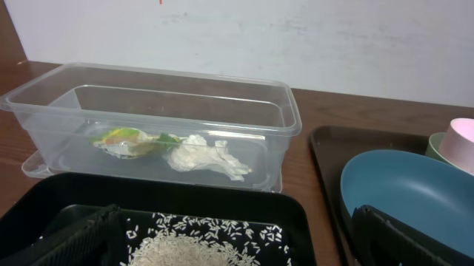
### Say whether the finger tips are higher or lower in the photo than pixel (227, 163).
lower

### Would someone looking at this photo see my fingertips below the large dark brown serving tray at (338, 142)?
yes

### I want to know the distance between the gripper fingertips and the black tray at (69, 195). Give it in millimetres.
roughly 242 millimeters

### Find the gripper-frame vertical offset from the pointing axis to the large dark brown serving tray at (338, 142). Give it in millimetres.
down by 120 millimeters

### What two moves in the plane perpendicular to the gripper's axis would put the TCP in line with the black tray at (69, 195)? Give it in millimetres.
left by 180 millimeters; down by 100 millimeters

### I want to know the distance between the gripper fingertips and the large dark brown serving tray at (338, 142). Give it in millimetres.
roughly 351 millimeters

